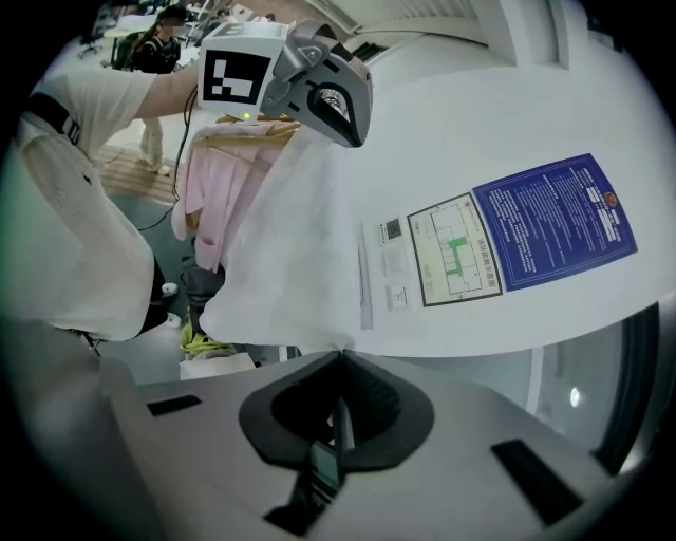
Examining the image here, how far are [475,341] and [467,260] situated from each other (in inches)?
8.45

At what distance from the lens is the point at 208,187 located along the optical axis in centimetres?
34.9

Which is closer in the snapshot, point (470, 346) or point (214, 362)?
point (470, 346)

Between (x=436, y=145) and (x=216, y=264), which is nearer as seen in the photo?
(x=436, y=145)

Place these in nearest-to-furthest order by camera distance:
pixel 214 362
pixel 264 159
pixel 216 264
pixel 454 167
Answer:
pixel 264 159 → pixel 454 167 → pixel 214 362 → pixel 216 264

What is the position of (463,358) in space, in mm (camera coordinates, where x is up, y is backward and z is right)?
(-252, -365, 352)

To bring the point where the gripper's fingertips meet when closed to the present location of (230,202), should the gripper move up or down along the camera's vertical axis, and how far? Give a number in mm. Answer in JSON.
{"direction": "up", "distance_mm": 273}

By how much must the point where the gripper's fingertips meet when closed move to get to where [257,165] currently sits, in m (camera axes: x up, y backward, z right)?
(0.324, -0.225, -0.208)

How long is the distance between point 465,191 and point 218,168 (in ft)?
2.261

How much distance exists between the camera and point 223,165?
0.303 meters

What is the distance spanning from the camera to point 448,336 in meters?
0.370

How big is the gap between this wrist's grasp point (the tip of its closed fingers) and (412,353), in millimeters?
438

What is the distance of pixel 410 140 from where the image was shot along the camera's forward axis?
51.6 cm

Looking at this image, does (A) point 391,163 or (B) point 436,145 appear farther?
(A) point 391,163

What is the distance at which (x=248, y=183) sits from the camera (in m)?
0.376

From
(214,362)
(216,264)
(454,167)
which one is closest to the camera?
(454,167)

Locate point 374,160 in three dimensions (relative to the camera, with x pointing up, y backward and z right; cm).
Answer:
(50.6, -62.5, 14.5)

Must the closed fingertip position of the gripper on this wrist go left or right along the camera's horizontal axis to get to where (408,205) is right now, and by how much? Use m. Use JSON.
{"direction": "right", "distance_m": 0.235}

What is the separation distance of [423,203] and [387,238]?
16.9cm

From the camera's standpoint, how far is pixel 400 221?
1.692 feet

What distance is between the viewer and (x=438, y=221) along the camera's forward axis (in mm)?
428

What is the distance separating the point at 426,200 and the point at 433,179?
0.274 feet

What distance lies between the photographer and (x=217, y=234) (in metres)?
0.548

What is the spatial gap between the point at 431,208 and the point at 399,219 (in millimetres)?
111

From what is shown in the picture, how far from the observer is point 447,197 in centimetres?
41.4

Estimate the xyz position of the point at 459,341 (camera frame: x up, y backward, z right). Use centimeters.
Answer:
(-18.4, -34.7, 31.2)

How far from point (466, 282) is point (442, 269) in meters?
0.075
